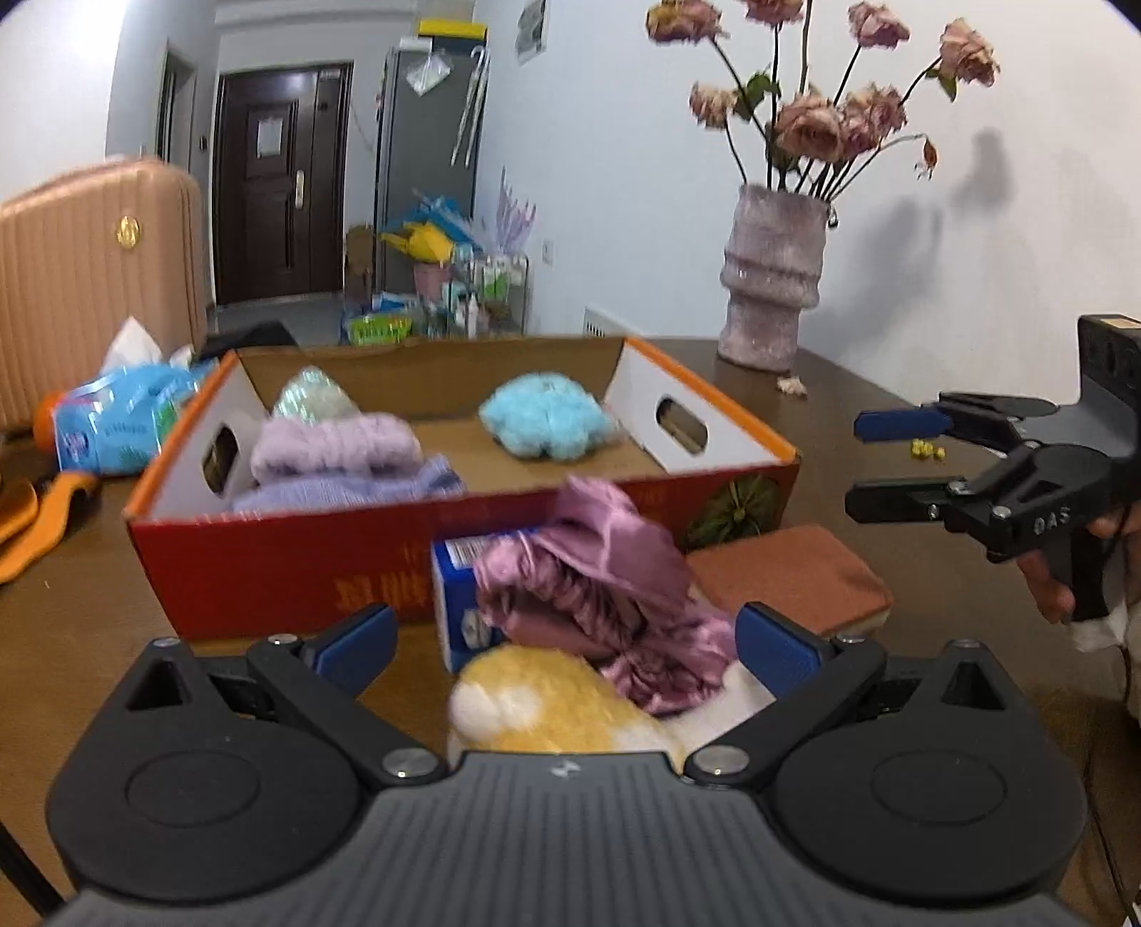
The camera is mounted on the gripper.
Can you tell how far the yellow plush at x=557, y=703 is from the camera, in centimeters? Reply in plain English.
In camera coordinates, the yellow plush at x=557, y=703 has a depth of 14cm.

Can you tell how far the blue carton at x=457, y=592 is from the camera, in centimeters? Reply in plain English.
In camera coordinates, the blue carton at x=457, y=592 has a depth of 19cm.

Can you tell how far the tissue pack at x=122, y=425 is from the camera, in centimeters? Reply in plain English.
In camera coordinates, the tissue pack at x=122, y=425 has a depth of 28cm.

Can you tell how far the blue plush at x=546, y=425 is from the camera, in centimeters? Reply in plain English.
In camera coordinates, the blue plush at x=546, y=425 has a depth of 38cm.

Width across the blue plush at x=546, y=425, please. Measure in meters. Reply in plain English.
The blue plush at x=546, y=425 is roughly 0.08m across.

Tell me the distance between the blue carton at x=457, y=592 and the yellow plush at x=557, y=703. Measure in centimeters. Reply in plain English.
The segment joining the blue carton at x=457, y=592 and the yellow plush at x=557, y=703 has a length of 7cm.

